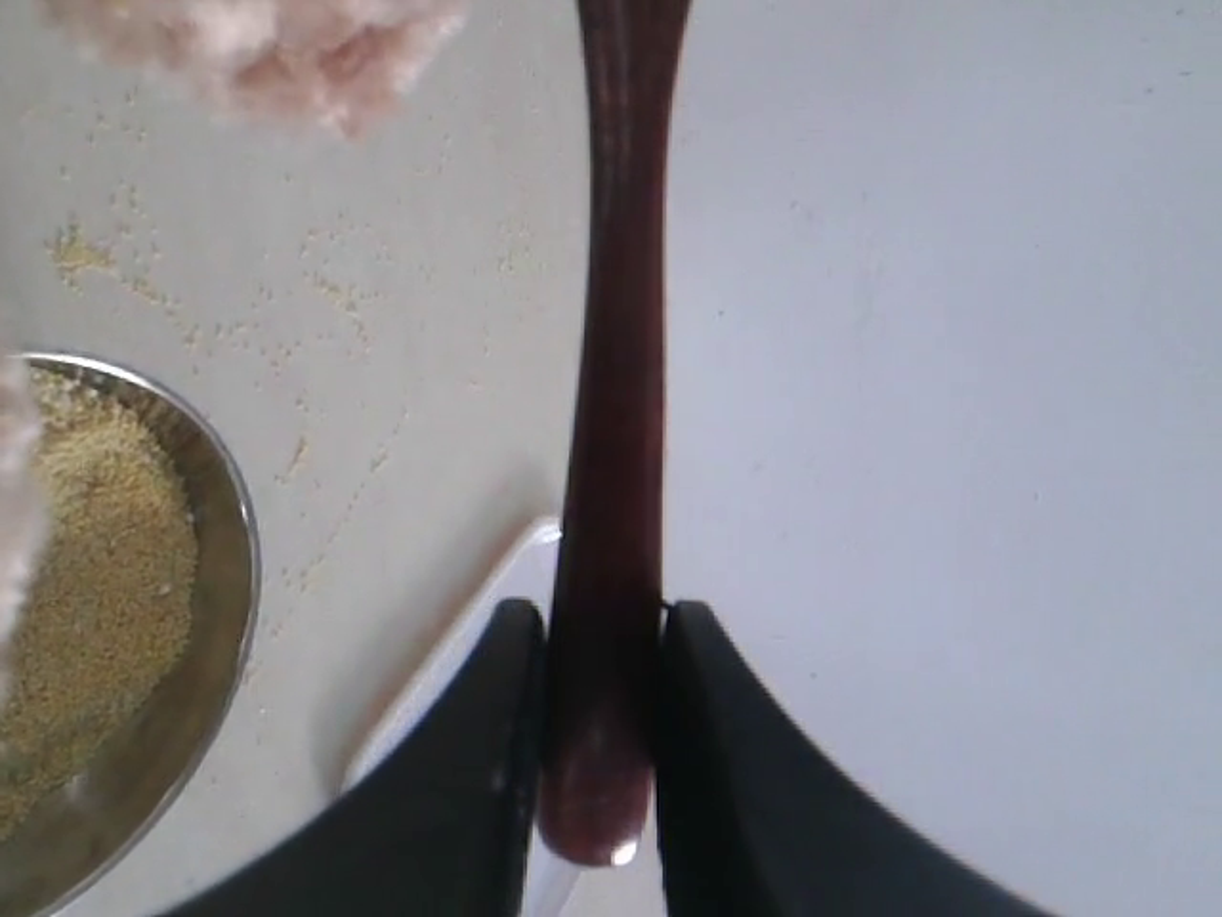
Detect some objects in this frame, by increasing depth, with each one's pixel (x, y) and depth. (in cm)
- pink fluffy object: [338, 65]; 15.1 cm
- metal bowl: [77, 833]; 24.5 cm
- brown granular food: [107, 616]; 26.0 cm
- white plastic tray: [527, 570]; 51.9 cm

